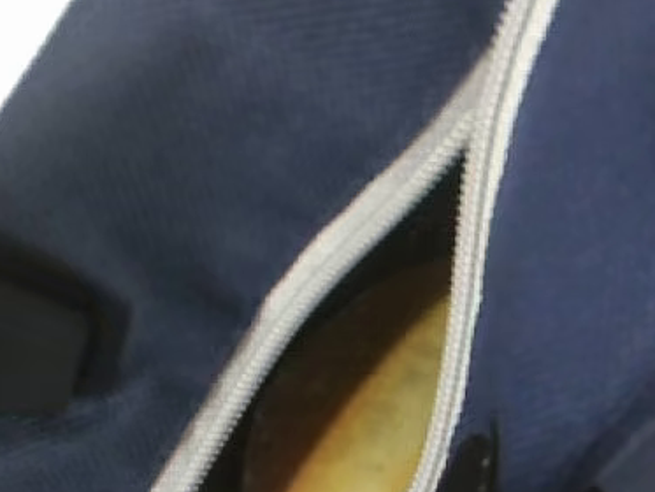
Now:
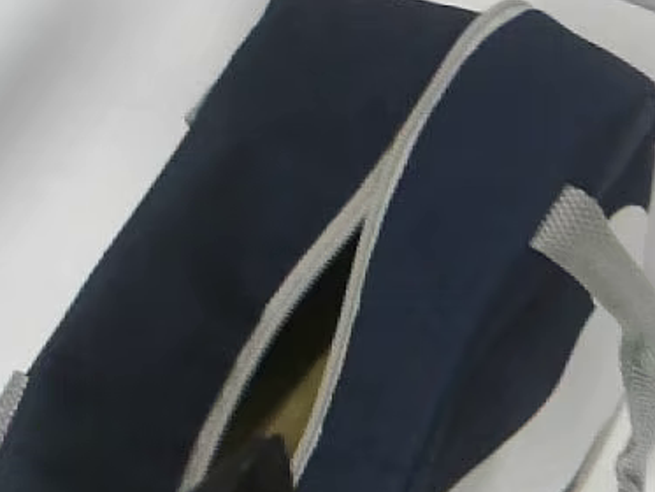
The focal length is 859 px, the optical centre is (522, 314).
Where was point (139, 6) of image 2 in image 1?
out of view
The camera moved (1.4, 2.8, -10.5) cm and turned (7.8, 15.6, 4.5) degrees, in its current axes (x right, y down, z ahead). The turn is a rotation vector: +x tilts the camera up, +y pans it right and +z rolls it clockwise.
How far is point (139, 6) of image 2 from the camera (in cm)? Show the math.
Match in image 1: out of view, so can't triangulate
Estimated depth ~ 50.0 cm
